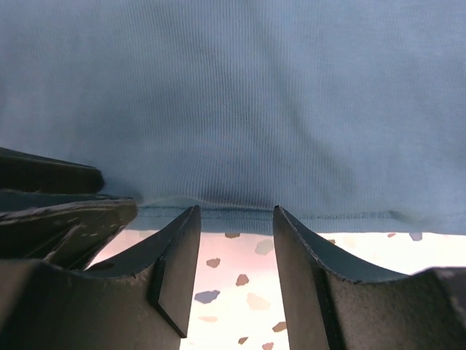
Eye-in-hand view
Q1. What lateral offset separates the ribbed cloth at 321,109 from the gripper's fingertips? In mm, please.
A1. Right: 47 millimetres.

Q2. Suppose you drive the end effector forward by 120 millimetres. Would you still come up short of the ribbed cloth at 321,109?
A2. No.

